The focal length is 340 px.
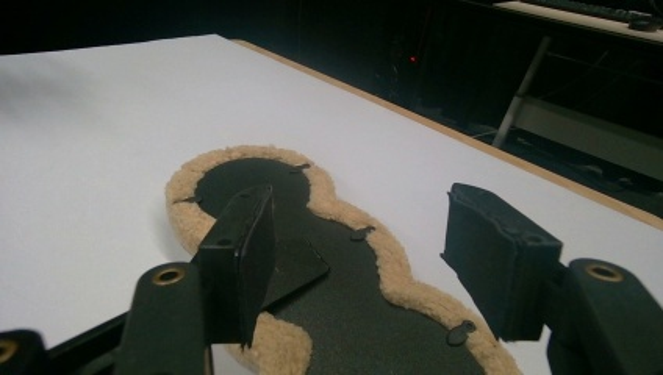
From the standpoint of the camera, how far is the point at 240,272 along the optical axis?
7.0 centimetres

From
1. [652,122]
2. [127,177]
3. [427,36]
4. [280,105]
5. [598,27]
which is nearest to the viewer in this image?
[127,177]

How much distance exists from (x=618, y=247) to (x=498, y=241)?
33.4 centimetres

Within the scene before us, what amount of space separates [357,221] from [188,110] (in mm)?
274

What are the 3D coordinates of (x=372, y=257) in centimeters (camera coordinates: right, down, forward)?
(2.8, 4.4, 22.0)

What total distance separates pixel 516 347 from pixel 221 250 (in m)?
0.225

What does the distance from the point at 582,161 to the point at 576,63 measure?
0.521m

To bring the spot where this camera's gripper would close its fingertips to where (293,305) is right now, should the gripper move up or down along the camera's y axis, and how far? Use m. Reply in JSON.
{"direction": "down", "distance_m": 0.055}

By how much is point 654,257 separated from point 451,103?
1674 mm

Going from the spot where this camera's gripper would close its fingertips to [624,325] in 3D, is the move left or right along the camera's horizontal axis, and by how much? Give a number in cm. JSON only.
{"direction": "right", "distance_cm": 3.7}

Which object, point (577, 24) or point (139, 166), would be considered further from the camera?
point (577, 24)

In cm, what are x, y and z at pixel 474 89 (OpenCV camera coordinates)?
(75.0, -51.3, 175.5)

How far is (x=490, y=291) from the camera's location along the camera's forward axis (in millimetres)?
79

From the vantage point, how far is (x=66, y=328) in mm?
187

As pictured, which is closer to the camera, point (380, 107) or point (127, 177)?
point (127, 177)

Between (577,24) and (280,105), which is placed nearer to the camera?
(280,105)

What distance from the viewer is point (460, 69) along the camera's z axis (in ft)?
5.718

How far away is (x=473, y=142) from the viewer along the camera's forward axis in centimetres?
44.9

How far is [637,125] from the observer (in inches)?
51.39

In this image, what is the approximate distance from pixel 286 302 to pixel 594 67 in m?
1.636

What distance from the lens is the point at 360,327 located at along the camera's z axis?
0.583ft

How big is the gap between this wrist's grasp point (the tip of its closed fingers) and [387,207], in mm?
205

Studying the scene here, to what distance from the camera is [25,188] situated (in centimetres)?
26.8

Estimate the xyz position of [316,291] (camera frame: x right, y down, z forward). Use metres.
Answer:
(-0.008, 0.058, 0.192)

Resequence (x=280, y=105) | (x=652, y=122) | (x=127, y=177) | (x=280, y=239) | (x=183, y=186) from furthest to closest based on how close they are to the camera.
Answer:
(x=652, y=122)
(x=280, y=105)
(x=127, y=177)
(x=183, y=186)
(x=280, y=239)

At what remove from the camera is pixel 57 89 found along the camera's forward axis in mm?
400

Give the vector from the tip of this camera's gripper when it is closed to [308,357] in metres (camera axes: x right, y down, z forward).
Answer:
(-0.019, 0.072, 0.049)
